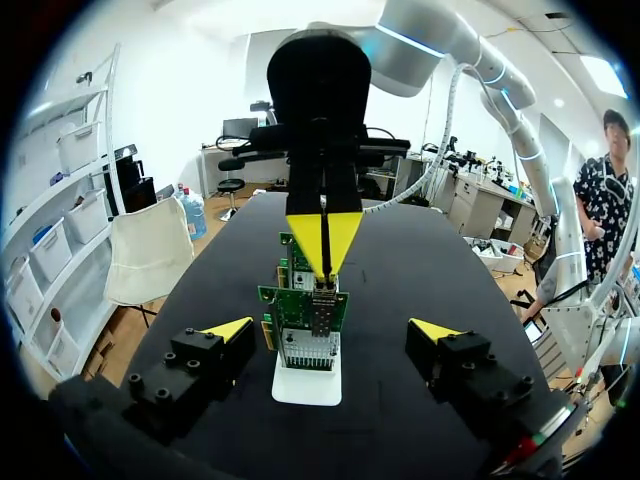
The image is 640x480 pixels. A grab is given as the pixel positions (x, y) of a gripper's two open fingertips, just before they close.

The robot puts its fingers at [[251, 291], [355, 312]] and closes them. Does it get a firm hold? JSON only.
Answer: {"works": true}

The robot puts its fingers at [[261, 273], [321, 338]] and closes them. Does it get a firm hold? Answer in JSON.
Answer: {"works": false, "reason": "blocked"}

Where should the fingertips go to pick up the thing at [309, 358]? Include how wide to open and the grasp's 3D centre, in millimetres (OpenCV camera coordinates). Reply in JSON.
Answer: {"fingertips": [[248, 291], [359, 308]], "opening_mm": 82, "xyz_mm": [-20, 40, 144]}

